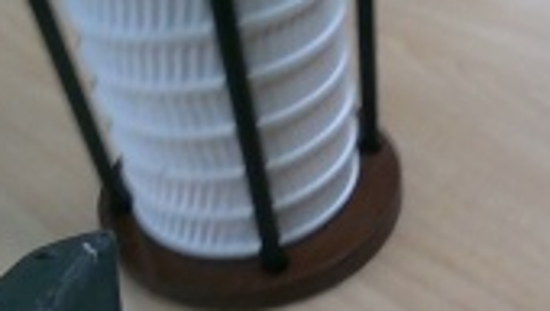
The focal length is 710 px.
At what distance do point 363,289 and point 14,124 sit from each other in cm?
18.7

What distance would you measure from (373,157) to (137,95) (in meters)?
0.095

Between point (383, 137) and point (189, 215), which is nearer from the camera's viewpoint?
point (189, 215)

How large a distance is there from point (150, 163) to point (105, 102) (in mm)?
21

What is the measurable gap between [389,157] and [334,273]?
0.178ft

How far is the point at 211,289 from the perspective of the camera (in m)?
0.211

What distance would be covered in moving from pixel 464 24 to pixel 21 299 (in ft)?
1.007

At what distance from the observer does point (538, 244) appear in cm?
22.2

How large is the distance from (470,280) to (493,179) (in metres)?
0.050

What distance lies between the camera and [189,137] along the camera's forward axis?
18.9cm

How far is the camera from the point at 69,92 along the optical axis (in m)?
0.218

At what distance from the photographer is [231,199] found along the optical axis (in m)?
0.203

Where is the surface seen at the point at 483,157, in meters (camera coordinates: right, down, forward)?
(0.079, 0.001, 0.261)

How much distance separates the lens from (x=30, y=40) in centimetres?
38.9

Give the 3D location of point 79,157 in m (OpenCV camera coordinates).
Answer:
(-0.080, 0.001, 0.298)

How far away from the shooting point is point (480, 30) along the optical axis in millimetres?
334

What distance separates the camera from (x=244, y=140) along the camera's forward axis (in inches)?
7.19

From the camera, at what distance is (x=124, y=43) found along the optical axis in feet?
0.585

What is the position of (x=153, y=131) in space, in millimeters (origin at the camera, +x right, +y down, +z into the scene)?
(-32, -6, 193)
